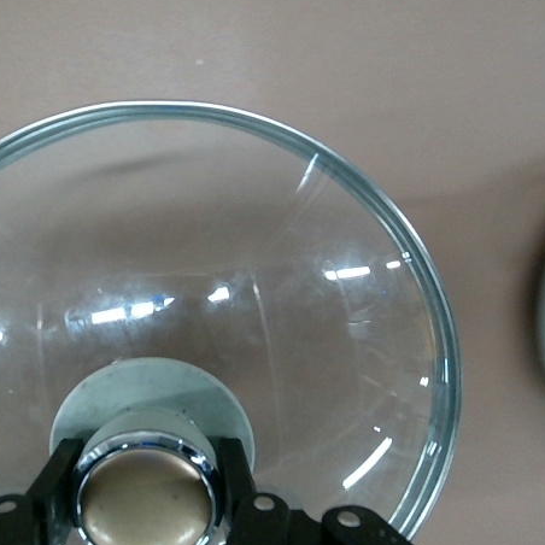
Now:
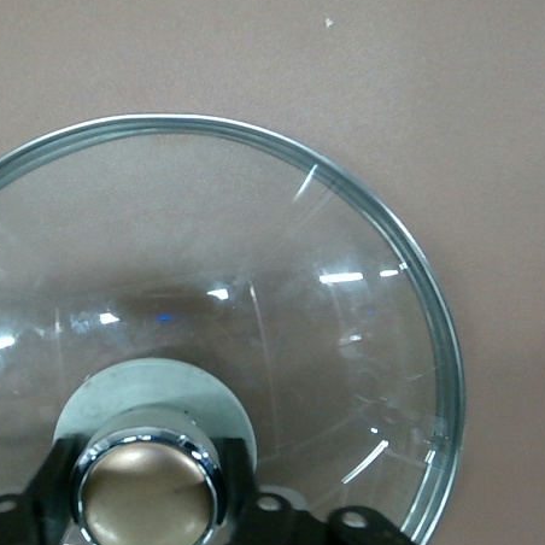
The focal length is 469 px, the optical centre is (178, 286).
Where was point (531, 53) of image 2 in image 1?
[317, 86]
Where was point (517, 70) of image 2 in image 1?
[309, 96]
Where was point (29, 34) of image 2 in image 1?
[3, 63]
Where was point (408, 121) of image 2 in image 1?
hidden
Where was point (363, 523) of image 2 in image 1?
on the gripper
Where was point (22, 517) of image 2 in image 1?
on the gripper
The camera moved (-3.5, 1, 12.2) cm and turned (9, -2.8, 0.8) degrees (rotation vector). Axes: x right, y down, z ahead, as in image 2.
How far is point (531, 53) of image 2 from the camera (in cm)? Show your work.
Match in image 1: (317, 86)
Lens distortion: small
Corrected for the turn = (317, 86) rotated by (-9, 2.8, -0.8) degrees = (332, 164)
Disparity in x = 332 − 531 = -199 px
Pixels from centre = 332 − 178 = 154 px
Depth = (focal length × move right − pixels from centre × move ahead) ÷ disparity = (469 × (-3.5) − 154 × 12.2) ÷ (-199) = (-1641.5 − 1878.8) ÷ (-199) = -3520.3 ÷ (-199) = 17.7 cm
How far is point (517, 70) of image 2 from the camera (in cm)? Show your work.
Match in image 1: (309, 96)
Lens distortion: small
Corrected for the turn = (309, 96) rotated by (-9, 2.8, -0.8) degrees = (325, 173)
Disparity in x = 325 − 517 = -192 px
Pixels from centre = 325 − 178 = 147 px
Depth = (focal length × move right − pixels from centre × move ahead) ÷ disparity = (469 × (-3.5) − 147 × 12.2) ÷ (-192) = (-1641.5 − 1793.4) ÷ (-192) = -3434.9 ÷ (-192) = 17.9 cm
